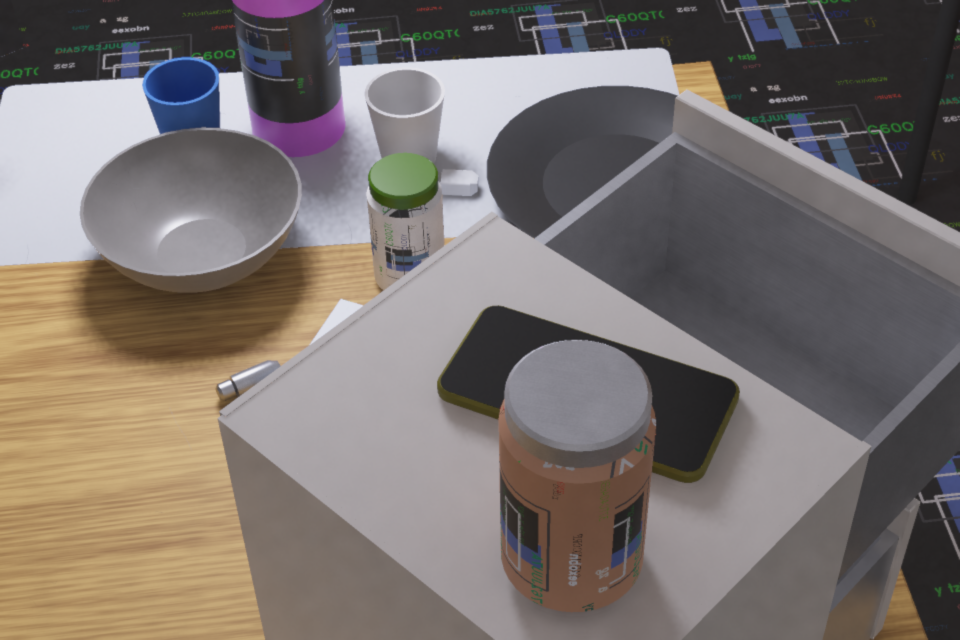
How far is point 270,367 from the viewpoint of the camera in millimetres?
1249

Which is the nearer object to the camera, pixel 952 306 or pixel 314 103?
pixel 952 306

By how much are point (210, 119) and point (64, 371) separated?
27.2cm

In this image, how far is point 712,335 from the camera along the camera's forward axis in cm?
106.7

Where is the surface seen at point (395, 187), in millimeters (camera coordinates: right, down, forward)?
(-67, -105, 1247)

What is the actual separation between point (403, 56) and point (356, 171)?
1.196m

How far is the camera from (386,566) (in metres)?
0.774

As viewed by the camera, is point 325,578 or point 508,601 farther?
point 325,578

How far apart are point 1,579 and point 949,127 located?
1760 millimetres

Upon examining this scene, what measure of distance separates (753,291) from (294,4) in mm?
505

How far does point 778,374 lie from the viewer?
1.042 metres

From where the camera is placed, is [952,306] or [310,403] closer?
[310,403]

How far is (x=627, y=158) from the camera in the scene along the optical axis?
143.7cm

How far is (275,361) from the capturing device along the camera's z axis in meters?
1.256

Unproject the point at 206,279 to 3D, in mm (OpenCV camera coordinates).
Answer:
(-220, -33, 1270)

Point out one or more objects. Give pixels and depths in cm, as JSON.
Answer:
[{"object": "jar", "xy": [575, 474], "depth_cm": 66.3}, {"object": "plug", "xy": [458, 182], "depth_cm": 140.1}]

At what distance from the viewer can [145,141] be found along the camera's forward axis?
4.509ft

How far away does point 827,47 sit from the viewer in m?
2.591
